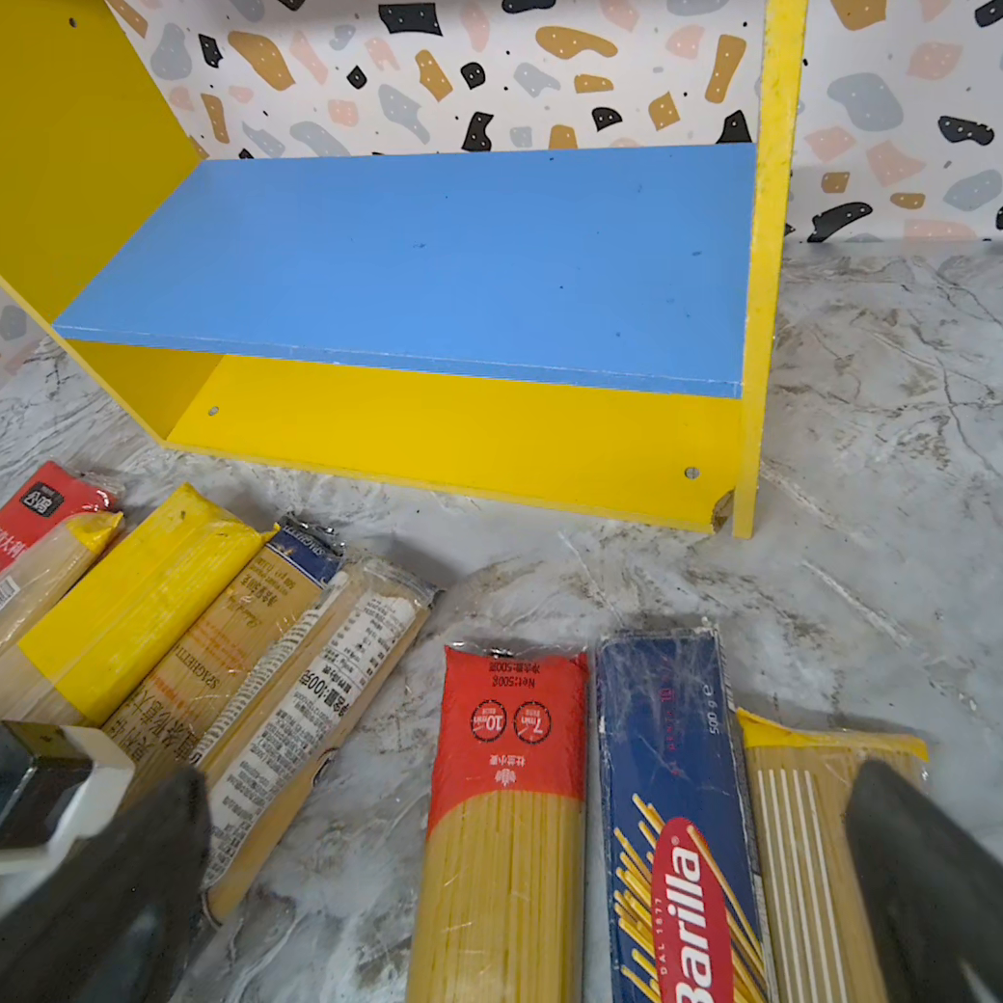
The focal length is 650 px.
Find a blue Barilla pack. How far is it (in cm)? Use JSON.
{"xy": [689, 948], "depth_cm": 27.2}
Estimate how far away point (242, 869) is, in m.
0.347
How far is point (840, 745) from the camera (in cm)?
32.2
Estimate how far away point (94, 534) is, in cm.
47.9
